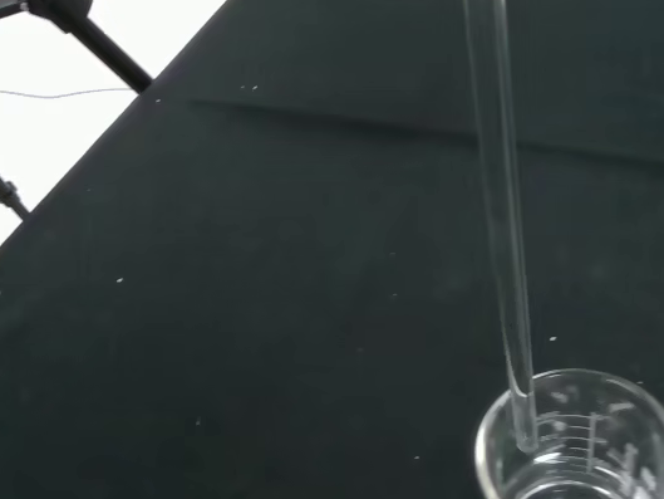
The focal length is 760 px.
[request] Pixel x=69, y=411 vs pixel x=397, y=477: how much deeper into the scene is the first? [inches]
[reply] 2.7 inches
